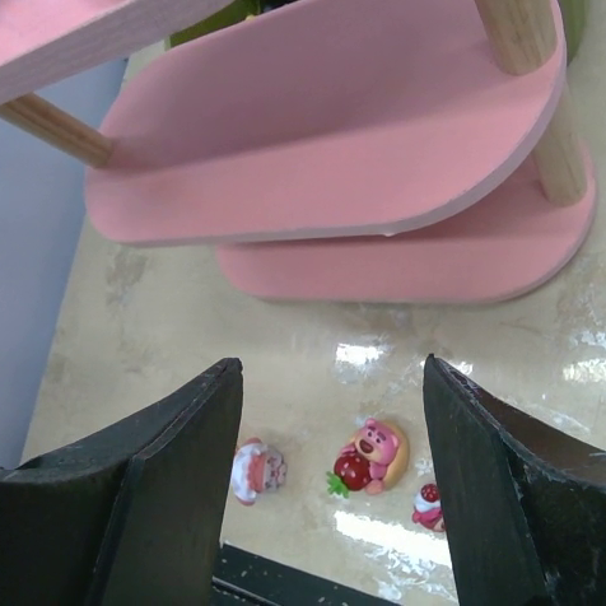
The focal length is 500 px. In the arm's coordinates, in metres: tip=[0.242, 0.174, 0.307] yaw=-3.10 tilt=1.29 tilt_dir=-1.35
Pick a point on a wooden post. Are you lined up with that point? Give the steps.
Wooden post: at (28, 112)
Where the gripper would land if lowered vertically: (534, 447)
Gap right in the image ≈ -0.281 m
Gap up in the image ≈ 0.240 m
Image right, in the arm's axes = (cos(yaw), sin(yaw)) = (cos(-3.10), sin(-3.10)) = (-0.999, -0.042)
Image up, in the arm's axes = (-sin(yaw), cos(yaw)) = (0.042, -0.999)
Move = gap right × image right + gap up × image up = -0.281 × (-0.999, -0.042) + 0.240 × (0.042, -0.999) = (0.291, -0.228) m
Target = tip + move = (0.242, 0.174) + (0.291, -0.228) = (0.533, -0.054) m
Distance to move = √(0.291² + (-0.228)²) = 0.370 m
Lined up (within 0.02 m)? 0.370 ≥ 0.02, so no
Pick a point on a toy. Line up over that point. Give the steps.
Toy: at (371, 465)
Where the gripper would land if lowered vertically: (534, 447)
Gap right in the image ≈ -0.122 m
Gap up in the image ≈ -0.011 m
Image right, in the arm's axes = (cos(yaw), sin(yaw)) = (cos(-3.10), sin(-3.10)) = (-0.999, -0.042)
Image up, in the arm's axes = (-sin(yaw), cos(yaw)) = (0.042, -0.999)
Move = gap right × image right + gap up × image up = -0.122 × (-0.999, -0.042) + (-0.011) × (0.042, -0.999) = (0.121, 0.016) m
Target = tip + move = (0.242, 0.174) + (0.121, 0.016) = (0.363, 0.190) m
Distance to move = √(0.121² + 0.016²) = 0.122 m
Lined up to begin with (within 0.02 m)? 0.122 ≥ 0.02, so no
